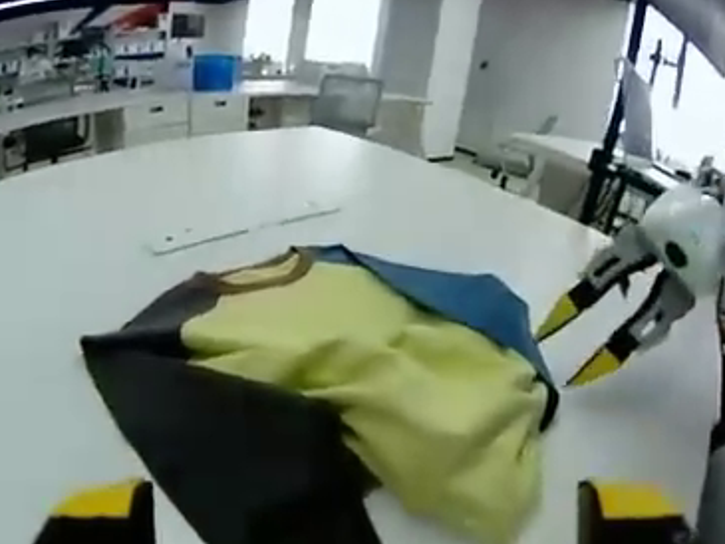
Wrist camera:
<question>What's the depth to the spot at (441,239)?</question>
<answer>Approx. 59.2 cm.</answer>
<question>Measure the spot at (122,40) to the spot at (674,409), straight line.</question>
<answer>Approx. 717.7 cm.</answer>
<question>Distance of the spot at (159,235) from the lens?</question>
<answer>Approx. 49.9 cm.</answer>
